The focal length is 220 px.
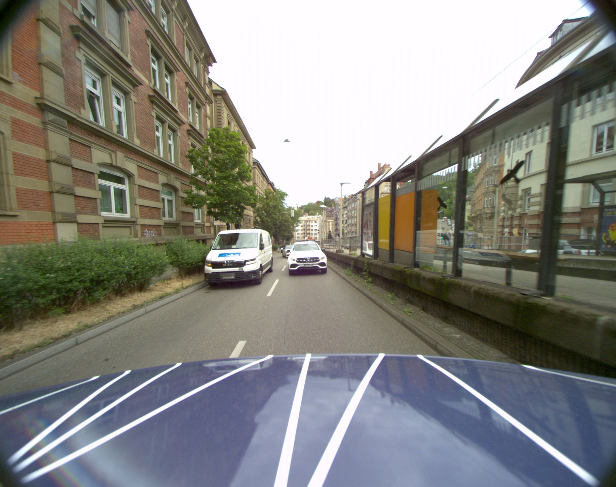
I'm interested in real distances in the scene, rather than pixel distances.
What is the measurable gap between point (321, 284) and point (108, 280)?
617 centimetres

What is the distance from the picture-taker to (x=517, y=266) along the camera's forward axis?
2.69 metres

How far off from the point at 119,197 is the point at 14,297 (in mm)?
8561

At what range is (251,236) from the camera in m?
9.11

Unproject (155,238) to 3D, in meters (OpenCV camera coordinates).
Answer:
(-8.10, -0.40, 11.41)

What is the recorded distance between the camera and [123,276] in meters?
5.10

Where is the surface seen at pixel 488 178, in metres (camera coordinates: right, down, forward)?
(31.35, -11.74, 37.90)

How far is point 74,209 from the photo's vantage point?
24.1ft

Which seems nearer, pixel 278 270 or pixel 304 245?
pixel 304 245

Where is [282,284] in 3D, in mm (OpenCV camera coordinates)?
(-1125, 1581, 9004)

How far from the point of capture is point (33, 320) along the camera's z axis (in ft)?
12.3

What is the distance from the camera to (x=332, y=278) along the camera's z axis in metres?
9.79

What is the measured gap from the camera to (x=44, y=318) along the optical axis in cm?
385

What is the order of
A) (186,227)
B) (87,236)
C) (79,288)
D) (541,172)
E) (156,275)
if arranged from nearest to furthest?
1. (79,288)
2. (156,275)
3. (87,236)
4. (186,227)
5. (541,172)

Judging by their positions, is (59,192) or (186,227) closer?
(59,192)

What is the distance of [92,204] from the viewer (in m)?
7.95

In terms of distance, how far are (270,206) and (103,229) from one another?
21.1 metres

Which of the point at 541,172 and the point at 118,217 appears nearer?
the point at 118,217

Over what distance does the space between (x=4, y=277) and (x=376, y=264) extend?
7664 millimetres

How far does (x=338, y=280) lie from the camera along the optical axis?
9.33 metres

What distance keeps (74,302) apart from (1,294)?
4.96ft

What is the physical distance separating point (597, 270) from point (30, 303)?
14831 mm

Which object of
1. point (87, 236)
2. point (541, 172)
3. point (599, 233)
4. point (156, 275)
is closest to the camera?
point (156, 275)
